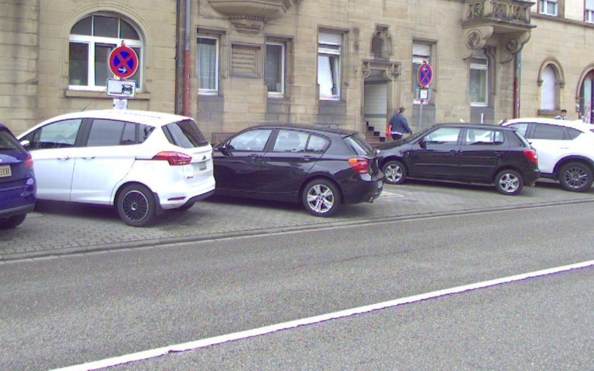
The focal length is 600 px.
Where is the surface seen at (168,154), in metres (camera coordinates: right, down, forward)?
(-1.77, -0.40, 8.12)

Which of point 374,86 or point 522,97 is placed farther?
point 522,97

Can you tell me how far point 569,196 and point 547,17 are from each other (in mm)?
14084

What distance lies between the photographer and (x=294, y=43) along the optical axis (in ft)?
57.4

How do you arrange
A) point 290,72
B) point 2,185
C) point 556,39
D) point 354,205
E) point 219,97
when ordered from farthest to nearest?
1. point 556,39
2. point 290,72
3. point 219,97
4. point 354,205
5. point 2,185

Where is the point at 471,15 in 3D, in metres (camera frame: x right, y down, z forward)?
(6.04, -5.79, 21.76)

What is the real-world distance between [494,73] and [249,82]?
37.7 ft

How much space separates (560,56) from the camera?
2678 cm

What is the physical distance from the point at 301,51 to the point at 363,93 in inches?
169

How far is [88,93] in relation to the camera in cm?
1353

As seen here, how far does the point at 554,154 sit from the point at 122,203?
11.5m

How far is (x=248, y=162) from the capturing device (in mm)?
10262

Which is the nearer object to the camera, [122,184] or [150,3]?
[122,184]

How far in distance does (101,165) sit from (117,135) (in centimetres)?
48

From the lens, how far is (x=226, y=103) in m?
16.2

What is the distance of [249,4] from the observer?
15.5 meters

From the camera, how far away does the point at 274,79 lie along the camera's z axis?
702 inches

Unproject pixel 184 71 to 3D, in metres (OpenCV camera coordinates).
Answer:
(-2.92, -2.83, 15.10)

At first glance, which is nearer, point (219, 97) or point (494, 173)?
point (494, 173)

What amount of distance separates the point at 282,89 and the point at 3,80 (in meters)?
8.17

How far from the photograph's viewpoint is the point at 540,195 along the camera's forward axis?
45.6 ft

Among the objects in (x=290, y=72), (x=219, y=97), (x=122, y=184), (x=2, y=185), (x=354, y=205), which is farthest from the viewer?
(x=290, y=72)

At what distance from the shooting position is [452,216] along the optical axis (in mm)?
10571
